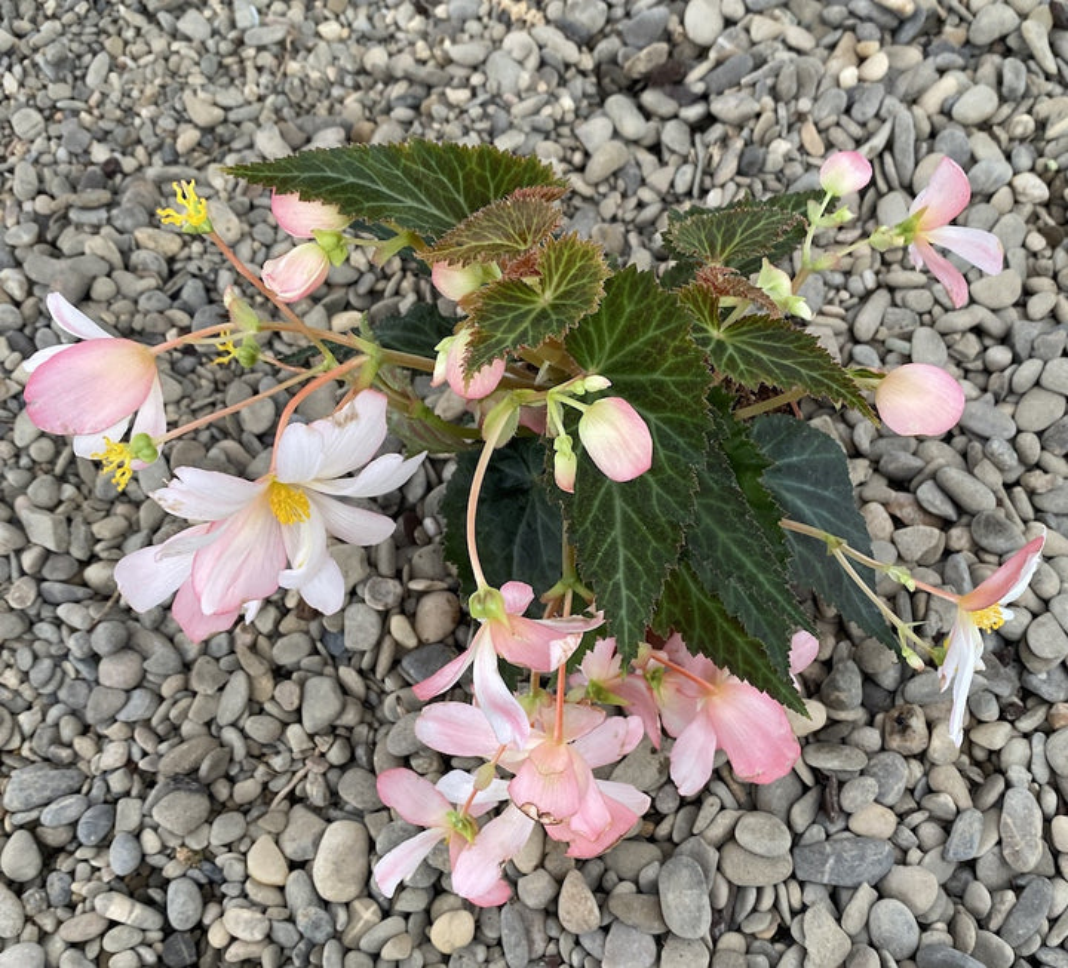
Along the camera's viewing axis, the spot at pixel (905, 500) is 766 millimetres out.
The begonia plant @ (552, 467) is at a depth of 550 millimetres.
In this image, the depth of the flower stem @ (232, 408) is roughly 509 millimetres.
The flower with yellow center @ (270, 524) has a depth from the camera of 521 millimetres.
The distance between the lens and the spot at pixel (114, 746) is 722 millimetres.
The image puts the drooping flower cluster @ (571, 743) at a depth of 545 millimetres.
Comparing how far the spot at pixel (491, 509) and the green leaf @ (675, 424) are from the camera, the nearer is the green leaf @ (675, 424).
